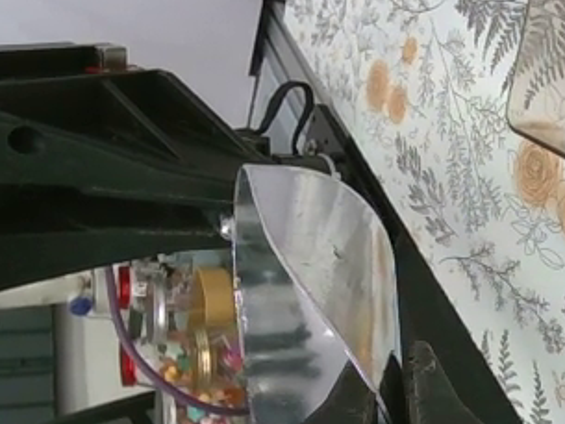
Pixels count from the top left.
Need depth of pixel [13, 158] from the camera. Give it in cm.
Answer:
I'd estimate 21.8 cm.
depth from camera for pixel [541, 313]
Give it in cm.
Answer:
It's 36.1 cm away.
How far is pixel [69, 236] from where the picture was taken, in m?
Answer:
Its depth is about 0.227 m.
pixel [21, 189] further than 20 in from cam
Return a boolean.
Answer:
False
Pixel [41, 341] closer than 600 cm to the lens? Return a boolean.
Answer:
True
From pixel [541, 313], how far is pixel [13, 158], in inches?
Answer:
Roughly 10.3 in.
